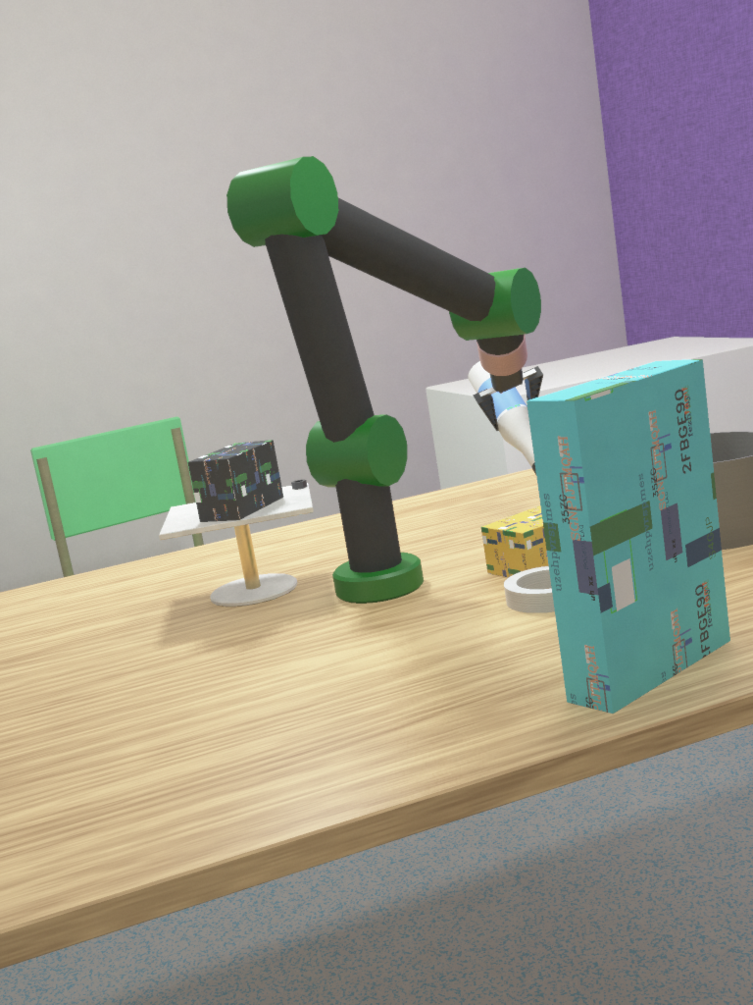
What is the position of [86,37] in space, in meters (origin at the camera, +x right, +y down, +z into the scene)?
(-0.962, -1.541, 3.619)

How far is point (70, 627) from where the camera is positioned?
5.034 feet

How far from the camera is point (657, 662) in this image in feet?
3.341

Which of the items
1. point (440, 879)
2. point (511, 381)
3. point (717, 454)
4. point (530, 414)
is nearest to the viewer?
point (530, 414)

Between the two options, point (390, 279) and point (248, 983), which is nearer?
point (390, 279)

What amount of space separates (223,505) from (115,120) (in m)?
2.682

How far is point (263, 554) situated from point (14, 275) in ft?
7.377

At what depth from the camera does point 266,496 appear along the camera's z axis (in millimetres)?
1501

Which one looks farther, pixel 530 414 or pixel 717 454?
pixel 717 454

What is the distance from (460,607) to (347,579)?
16.4 cm

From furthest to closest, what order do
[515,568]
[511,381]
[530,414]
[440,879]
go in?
[440,879] → [511,381] → [515,568] → [530,414]

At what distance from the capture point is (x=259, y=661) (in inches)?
50.02

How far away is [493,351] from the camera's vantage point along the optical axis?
158.4cm

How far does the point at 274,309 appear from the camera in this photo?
159.05 inches

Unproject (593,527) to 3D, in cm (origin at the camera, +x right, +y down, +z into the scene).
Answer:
(18.8, 2.2, 94.5)

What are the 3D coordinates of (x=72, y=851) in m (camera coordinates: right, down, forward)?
(-0.250, 0.286, 0.895)

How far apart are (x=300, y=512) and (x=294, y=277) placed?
31.6 centimetres

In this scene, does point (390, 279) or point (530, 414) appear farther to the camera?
point (390, 279)

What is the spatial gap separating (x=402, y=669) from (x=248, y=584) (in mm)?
434

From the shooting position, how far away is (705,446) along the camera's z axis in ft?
3.442

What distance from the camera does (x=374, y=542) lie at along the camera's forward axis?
1.421 m

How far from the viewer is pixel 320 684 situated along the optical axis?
116.7 centimetres

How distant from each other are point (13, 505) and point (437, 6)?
8.136 feet
